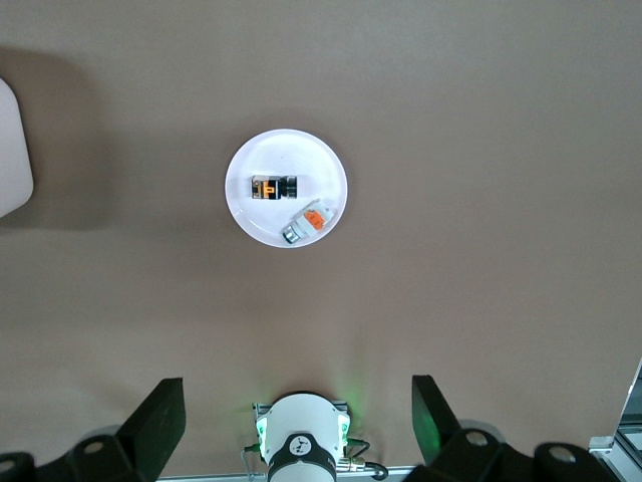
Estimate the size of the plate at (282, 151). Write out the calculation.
Actual size ≈ 18.4 cm
Edge pixels: (225, 188), (346, 188)
Apparent size = 346 − 225 = 121 px
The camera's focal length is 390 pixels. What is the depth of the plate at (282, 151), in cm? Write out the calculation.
Depth = focal length × actual size / apparent size = 390 × 18.4 / 121 = 59.3 cm
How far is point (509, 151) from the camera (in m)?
0.594
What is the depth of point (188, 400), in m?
0.758
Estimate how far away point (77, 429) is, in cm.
78.1
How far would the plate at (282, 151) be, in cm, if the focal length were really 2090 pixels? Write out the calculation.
Depth = focal length × actual size / apparent size = 2090 × 18.4 / 121 = 317.8 cm
